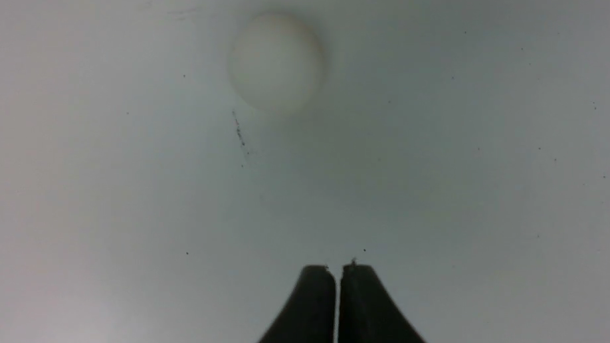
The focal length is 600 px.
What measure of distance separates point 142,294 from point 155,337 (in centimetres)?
1.8

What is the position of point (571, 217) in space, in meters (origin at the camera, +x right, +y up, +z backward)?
(0.127, -0.022, -0.284)

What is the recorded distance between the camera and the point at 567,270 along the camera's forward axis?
28.1 centimetres

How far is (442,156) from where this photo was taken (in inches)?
10.84

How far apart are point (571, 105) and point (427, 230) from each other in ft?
0.320

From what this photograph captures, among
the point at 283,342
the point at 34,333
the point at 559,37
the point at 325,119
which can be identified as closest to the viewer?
the point at 283,342

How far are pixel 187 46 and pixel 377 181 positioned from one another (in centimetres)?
10.2

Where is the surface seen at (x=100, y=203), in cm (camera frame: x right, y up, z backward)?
(-8.3, -1.3, -24.6)

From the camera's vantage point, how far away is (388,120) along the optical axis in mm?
272

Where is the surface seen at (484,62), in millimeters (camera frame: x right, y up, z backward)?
(86, 52, -284)

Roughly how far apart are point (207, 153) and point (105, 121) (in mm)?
43

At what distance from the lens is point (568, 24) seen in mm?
295

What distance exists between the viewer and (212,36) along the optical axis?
262 millimetres

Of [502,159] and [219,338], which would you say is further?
[502,159]

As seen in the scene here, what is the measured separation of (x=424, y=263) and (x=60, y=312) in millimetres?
152

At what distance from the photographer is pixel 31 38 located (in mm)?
248

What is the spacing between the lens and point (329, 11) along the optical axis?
0.272m

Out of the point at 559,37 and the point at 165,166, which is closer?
the point at 165,166

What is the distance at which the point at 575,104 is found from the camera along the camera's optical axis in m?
0.291

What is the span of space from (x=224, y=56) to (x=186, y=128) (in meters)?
0.036

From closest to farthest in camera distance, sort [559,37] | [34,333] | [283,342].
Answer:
[283,342]
[34,333]
[559,37]

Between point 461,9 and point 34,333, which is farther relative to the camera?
point 461,9

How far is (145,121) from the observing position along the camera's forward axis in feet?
0.829
